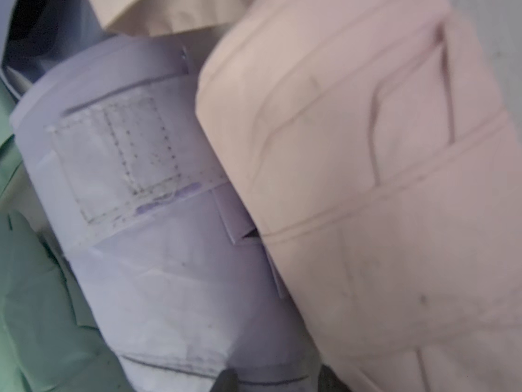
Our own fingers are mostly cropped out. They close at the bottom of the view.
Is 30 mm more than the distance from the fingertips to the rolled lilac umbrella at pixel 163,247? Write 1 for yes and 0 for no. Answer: 0
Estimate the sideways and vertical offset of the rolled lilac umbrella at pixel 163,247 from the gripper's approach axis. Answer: left by 34 mm, up by 36 mm
